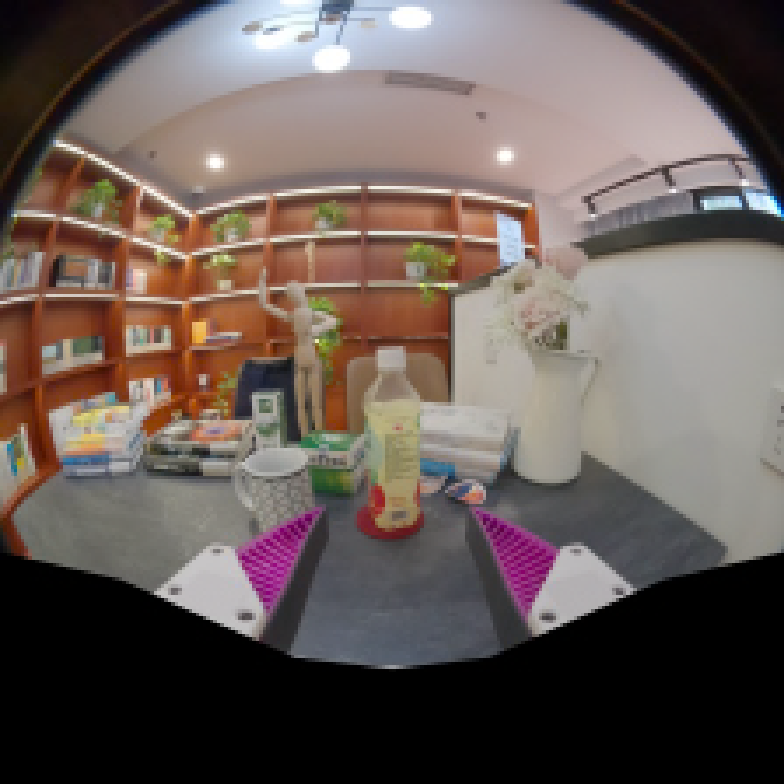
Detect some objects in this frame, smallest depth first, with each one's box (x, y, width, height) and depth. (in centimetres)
- white patterned mug: [231, 448, 84, 84]; 30.1 cm
- plastic drink bottle: [357, 346, 67, 193]; 30.3 cm
- red round coaster: [357, 508, 67, 31]; 35.7 cm
- book stack: [420, 402, 98, 84]; 47.3 cm
- book stack: [144, 420, 108, 56]; 48.6 cm
- wooden mannequin figure: [259, 270, 77, 168]; 49.2 cm
- green white box: [252, 388, 35, 64]; 51.9 cm
- beige chair: [346, 354, 106, 80]; 120.4 cm
- book stack: [126, 326, 46, 31]; 161.3 cm
- book stack: [130, 374, 42, 36]; 188.0 cm
- green potted plant: [210, 210, 38, 35]; 201.0 cm
- green potted plant: [203, 252, 35, 38]; 211.9 cm
- green potted plant: [312, 200, 34, 31]; 215.4 cm
- green potted plant: [308, 298, 35, 87]; 230.8 cm

